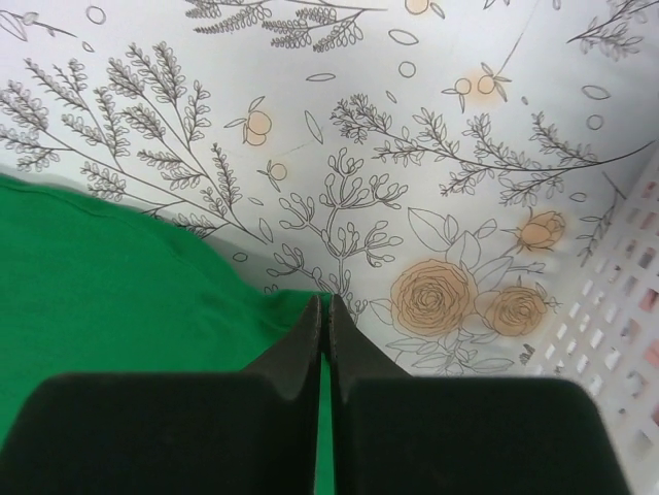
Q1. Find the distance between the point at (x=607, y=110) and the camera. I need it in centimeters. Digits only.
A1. 16

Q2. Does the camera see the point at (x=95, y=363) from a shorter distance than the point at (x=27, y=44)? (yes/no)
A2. No

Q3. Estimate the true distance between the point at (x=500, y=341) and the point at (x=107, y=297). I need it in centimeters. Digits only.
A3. 19

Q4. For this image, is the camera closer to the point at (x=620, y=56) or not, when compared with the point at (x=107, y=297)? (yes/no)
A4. Yes

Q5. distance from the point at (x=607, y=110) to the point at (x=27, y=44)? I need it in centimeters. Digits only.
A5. 23

